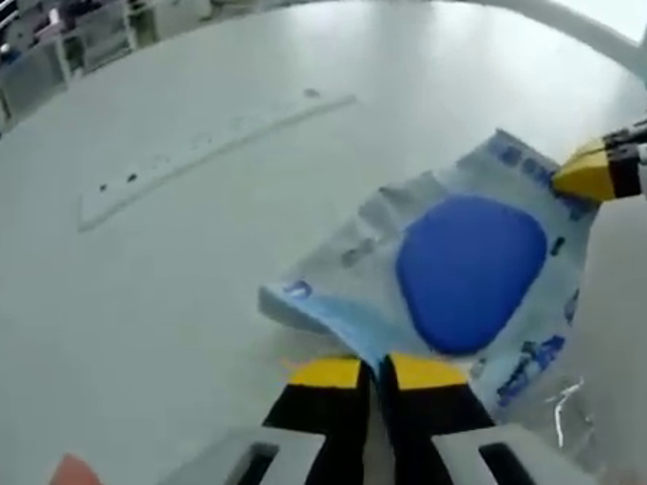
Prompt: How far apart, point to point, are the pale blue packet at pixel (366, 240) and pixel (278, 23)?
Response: 606 mm.

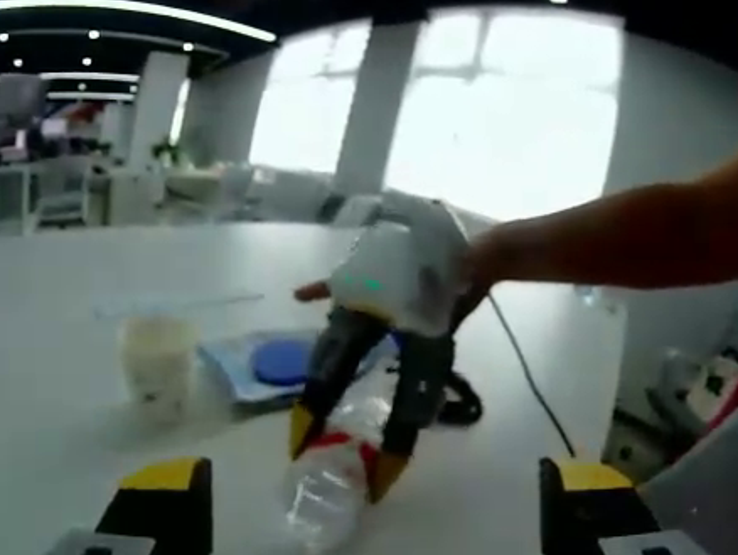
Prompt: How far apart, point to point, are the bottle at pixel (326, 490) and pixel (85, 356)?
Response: 322 mm.

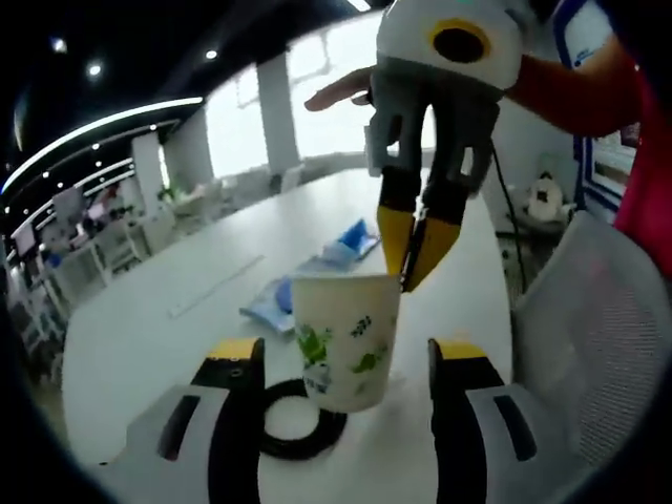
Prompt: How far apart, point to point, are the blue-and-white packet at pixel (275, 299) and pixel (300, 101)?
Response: 2938 mm.

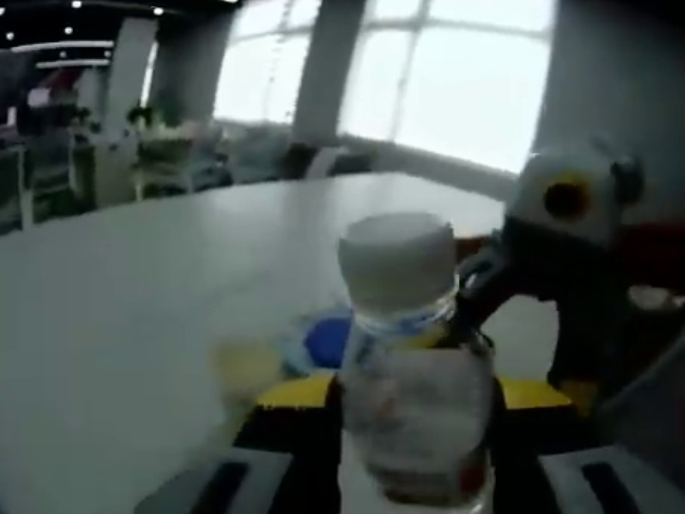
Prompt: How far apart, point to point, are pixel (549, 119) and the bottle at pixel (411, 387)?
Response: 2459 mm.

